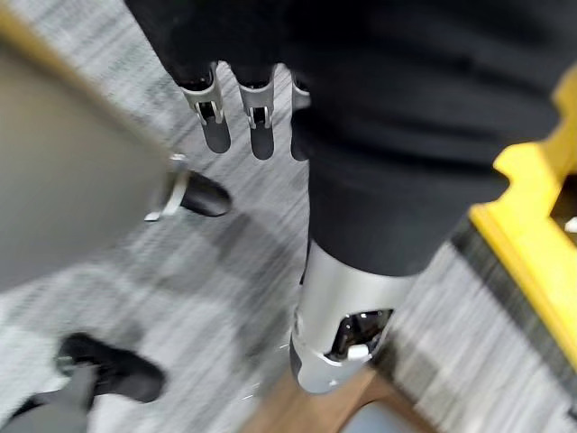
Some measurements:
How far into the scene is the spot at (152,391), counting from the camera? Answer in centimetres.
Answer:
About 50.1 centimetres
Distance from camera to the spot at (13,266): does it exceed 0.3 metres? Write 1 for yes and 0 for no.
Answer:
0
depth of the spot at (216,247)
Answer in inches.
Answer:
About 20.9 inches
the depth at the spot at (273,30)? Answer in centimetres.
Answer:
About 6.1 centimetres
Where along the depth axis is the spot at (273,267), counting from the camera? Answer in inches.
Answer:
About 22.0 inches
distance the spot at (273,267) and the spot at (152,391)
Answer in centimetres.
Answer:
About 31.2 centimetres
